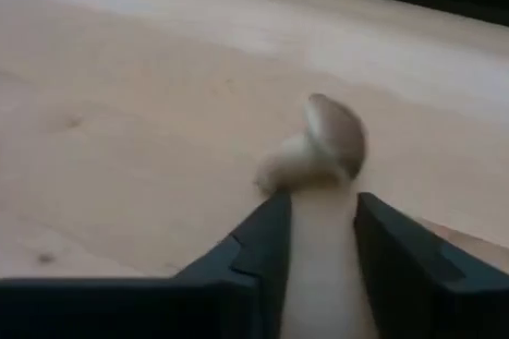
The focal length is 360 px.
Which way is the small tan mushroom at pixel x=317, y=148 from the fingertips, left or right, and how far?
3 mm left, more or less.
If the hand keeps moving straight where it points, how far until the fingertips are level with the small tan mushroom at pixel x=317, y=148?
8 mm or so.
